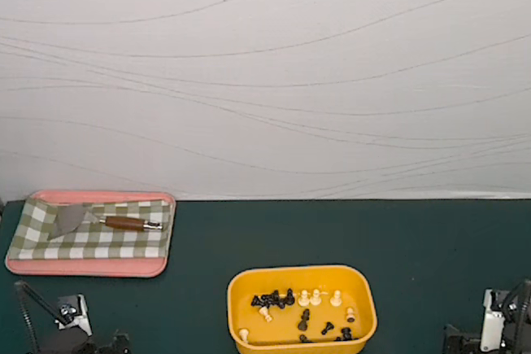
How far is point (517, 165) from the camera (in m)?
1.20
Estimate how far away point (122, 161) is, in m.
1.18
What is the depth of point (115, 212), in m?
1.21
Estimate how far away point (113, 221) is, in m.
1.18
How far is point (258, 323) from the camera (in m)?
1.04
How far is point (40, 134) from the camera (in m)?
1.14
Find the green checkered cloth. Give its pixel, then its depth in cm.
(33, 238), 117.0 cm
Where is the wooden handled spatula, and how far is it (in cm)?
(69, 218), 120.4 cm
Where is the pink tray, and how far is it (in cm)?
(132, 267), 112.8 cm
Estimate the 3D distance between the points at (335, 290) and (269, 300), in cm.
12.0
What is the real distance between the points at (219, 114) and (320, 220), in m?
0.29
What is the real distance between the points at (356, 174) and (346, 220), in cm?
10.2
